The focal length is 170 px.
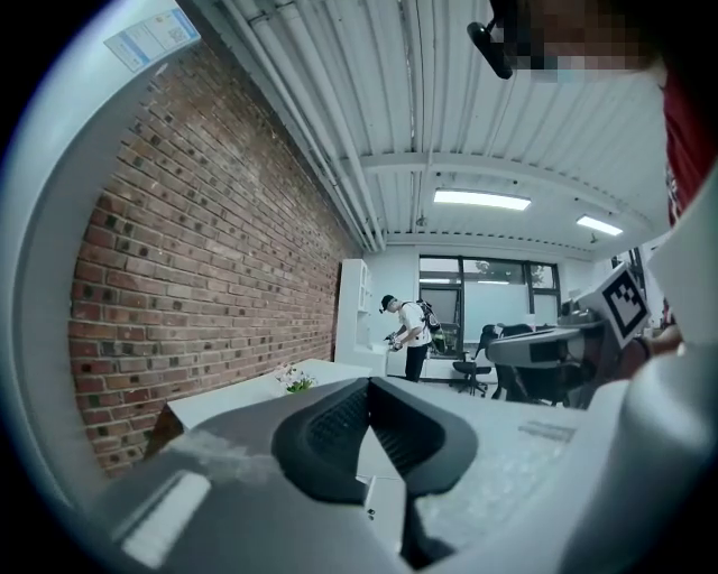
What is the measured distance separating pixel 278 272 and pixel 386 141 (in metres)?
1.647

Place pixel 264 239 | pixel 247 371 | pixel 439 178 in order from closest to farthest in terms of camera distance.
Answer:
pixel 247 371
pixel 264 239
pixel 439 178

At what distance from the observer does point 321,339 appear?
5.758 ft

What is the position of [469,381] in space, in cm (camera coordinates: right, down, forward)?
(177.1, 153.1, 231.5)

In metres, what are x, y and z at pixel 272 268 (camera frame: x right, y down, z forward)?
(-0.600, -0.138, 1.046)

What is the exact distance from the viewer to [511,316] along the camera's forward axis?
2.760 metres

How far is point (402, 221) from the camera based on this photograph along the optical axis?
2.872 metres

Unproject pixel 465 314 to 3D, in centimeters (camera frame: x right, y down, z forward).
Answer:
(202.2, 49.8, 301.4)

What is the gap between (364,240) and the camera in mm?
2898

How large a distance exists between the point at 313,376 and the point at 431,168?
213.8 cm

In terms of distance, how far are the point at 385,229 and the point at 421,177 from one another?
143.1 cm

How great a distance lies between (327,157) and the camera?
4.228ft

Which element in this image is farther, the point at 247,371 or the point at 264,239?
the point at 264,239

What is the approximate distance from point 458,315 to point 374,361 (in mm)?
2164

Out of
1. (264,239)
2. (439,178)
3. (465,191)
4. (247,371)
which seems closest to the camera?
(247,371)

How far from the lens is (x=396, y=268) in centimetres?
325.2

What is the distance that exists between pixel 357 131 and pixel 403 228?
2000mm

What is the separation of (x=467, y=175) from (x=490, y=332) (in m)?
2.239

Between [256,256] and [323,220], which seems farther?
[323,220]

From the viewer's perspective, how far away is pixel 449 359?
9.624 ft

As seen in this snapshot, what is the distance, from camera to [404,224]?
2972 millimetres

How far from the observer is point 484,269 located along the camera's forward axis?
304.8 centimetres

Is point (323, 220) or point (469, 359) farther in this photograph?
point (469, 359)
